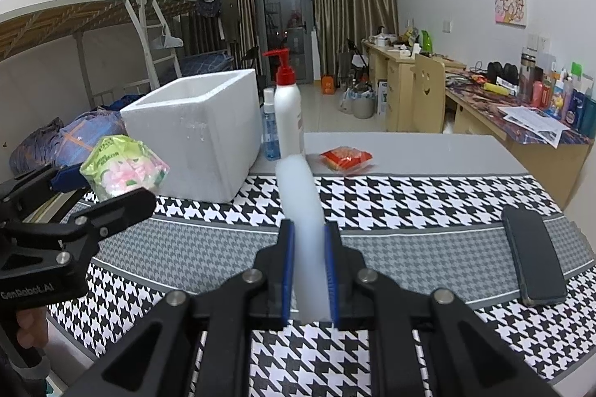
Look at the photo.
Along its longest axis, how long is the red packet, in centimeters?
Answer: 8.7
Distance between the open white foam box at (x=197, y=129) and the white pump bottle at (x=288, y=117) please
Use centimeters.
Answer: 12.9
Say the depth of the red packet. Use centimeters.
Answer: 40.6
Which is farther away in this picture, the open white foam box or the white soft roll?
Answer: open white foam box
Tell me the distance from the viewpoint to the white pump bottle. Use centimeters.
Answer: 35.4
